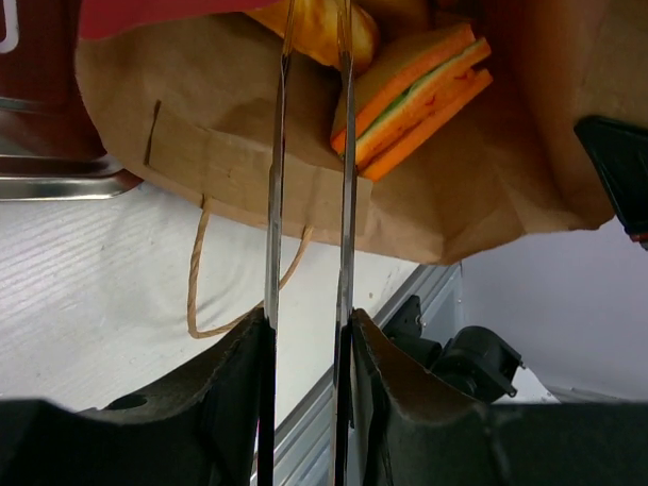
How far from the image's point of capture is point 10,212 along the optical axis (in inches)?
7.67

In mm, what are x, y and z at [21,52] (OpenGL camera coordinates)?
(-137, 86, -191)

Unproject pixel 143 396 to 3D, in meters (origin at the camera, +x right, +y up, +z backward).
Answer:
(-0.033, -0.028, -0.076)

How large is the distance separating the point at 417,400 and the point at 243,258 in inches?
10.13

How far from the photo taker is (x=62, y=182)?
207mm

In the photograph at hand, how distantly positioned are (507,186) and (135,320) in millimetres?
302

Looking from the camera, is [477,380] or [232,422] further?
[477,380]

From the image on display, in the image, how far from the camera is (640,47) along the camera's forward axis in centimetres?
21.1

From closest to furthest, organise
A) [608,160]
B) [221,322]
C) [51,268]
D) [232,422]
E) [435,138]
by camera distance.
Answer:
1. [232,422]
2. [51,268]
3. [608,160]
4. [221,322]
5. [435,138]

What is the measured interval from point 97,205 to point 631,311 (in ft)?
2.39

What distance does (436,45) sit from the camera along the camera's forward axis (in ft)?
0.93

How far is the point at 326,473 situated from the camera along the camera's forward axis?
441mm

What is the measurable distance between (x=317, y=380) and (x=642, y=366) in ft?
1.87

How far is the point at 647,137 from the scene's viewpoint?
9.15 inches

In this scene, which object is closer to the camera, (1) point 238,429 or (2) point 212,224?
(1) point 238,429

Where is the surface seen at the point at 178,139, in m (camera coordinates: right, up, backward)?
(-0.084, 0.059, -0.241)

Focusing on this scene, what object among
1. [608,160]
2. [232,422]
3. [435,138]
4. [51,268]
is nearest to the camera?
[232,422]

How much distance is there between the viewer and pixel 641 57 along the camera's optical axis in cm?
21.5

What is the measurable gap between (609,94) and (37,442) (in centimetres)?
29.5

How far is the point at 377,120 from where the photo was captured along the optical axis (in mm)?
317

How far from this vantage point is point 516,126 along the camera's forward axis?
1.195 feet

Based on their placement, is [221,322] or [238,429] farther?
[221,322]

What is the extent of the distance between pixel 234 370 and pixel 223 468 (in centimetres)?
2.0
